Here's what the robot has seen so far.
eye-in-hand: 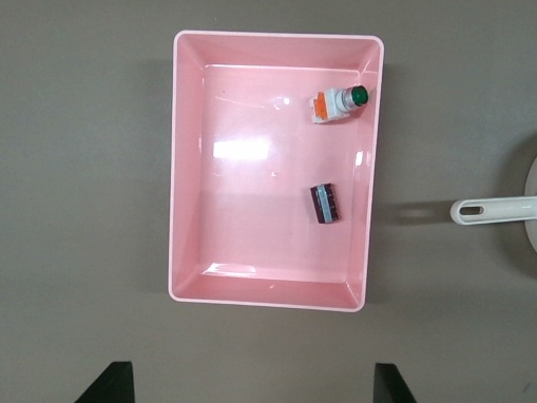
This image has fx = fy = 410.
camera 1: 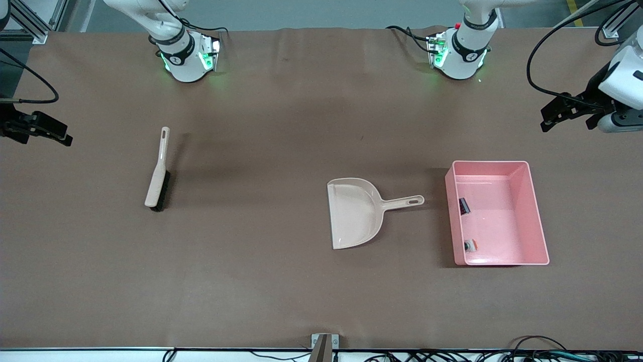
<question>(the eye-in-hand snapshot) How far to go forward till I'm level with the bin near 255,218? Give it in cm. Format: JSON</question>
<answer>{"answer_cm": 43}</answer>
